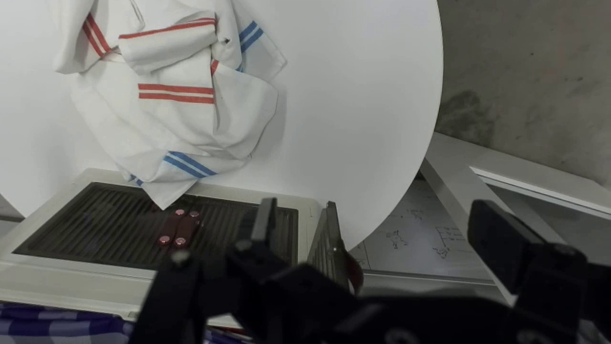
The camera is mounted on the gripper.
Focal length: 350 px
Point (189, 201) or point (574, 48), which one's closer? point (189, 201)
Farther one, point (133, 248) or point (366, 101)? point (366, 101)
How far into the scene is point (82, 62), counting from the camera? 56.8 centimeters
Which one is closer up, point (120, 217) or point (345, 231)? point (120, 217)
Estimate how far point (120, 217) lies from point (574, 48) in the physical scene. 162.6 centimeters
